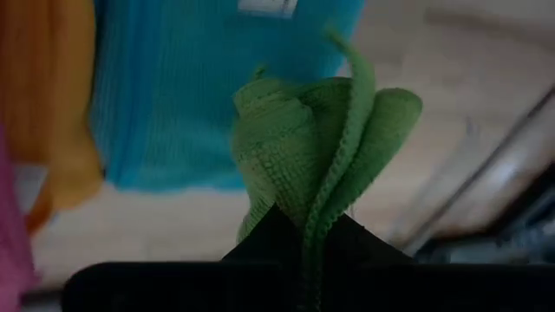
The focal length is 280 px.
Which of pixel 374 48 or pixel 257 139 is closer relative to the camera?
pixel 257 139

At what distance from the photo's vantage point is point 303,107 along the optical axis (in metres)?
0.094

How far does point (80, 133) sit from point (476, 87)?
0.253 metres

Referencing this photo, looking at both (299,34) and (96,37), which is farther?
(299,34)

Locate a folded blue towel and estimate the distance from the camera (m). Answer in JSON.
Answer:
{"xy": [192, 87], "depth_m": 0.136}

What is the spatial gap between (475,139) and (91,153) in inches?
11.18

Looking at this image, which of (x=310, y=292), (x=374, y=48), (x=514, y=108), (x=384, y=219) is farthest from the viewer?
(x=384, y=219)

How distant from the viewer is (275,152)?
87mm

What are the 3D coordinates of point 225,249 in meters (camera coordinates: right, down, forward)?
(-0.047, 0.079, 0.244)

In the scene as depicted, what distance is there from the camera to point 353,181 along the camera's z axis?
0.084 metres

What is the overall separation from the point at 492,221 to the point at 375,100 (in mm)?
375

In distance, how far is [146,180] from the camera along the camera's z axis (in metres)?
0.164

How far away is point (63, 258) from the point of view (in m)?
0.201

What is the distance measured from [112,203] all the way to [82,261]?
0.069 metres

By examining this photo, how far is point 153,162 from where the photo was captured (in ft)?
0.511

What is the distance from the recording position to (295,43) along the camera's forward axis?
0.137 m

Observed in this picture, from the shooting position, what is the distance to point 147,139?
147 mm

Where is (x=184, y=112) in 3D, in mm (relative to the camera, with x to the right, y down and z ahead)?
(-48, -23, 142)
